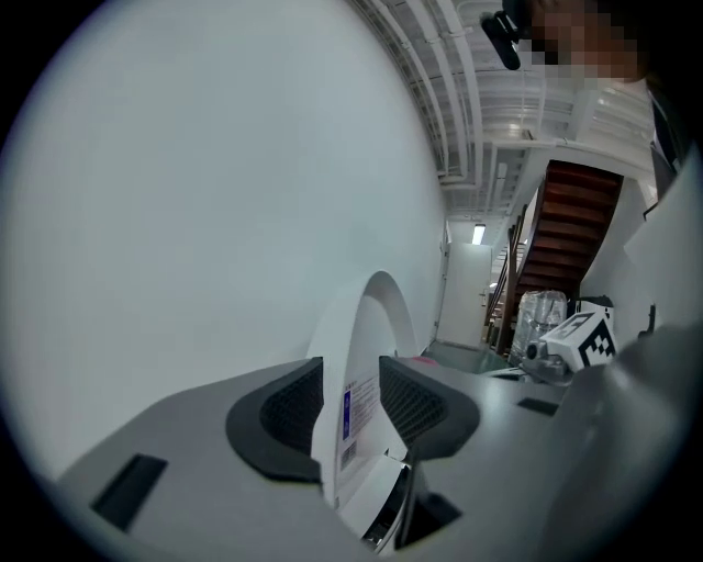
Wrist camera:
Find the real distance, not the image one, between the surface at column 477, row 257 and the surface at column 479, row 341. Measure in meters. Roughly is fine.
1.63 m.

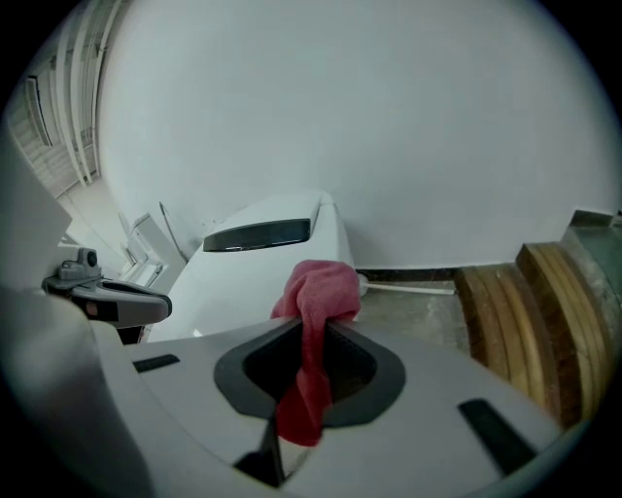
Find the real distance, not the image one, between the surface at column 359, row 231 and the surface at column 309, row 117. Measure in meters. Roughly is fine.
0.40 m.

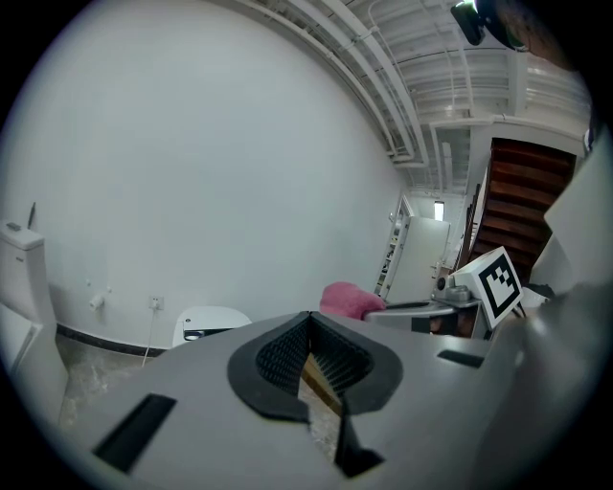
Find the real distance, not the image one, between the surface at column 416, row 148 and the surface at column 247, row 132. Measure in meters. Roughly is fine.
2.03 m.

